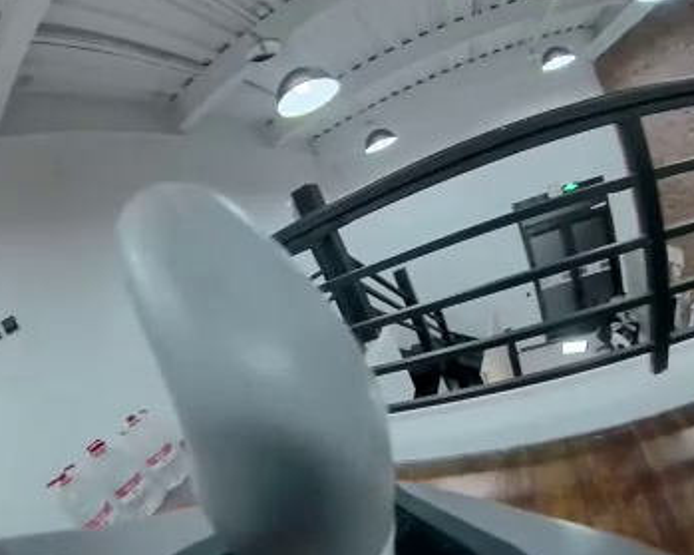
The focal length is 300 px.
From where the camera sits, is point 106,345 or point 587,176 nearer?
point 106,345

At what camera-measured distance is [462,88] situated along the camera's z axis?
4.953 meters

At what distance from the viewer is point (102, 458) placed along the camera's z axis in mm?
1271

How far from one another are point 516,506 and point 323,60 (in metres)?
4.449

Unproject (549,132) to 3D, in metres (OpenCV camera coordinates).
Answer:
(0.519, -0.400, 0.679)

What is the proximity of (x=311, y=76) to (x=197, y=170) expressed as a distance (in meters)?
1.629

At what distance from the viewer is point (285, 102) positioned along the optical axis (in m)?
2.212

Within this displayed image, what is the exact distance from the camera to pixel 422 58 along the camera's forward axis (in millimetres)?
3677

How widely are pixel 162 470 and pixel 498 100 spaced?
668.3 centimetres

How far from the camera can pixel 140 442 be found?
4.893 ft

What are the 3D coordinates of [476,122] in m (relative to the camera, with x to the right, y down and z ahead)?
(2.260, -2.853, 5.001)

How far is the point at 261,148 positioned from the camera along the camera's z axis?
422.3 centimetres

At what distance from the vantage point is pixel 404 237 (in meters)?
5.840

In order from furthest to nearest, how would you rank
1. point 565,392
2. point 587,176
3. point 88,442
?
point 587,176, point 88,442, point 565,392

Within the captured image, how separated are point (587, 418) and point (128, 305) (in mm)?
2714

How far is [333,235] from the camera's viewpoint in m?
2.095

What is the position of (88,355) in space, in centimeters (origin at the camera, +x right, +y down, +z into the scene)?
(-168.9, 43.3, 157.9)

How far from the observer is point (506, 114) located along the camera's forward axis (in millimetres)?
4789

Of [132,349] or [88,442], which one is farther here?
[132,349]

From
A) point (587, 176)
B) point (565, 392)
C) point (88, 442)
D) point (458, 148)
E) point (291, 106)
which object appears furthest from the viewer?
point (587, 176)

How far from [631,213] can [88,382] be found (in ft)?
25.892

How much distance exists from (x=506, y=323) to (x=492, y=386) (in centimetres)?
516.8

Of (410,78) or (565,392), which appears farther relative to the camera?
(410,78)
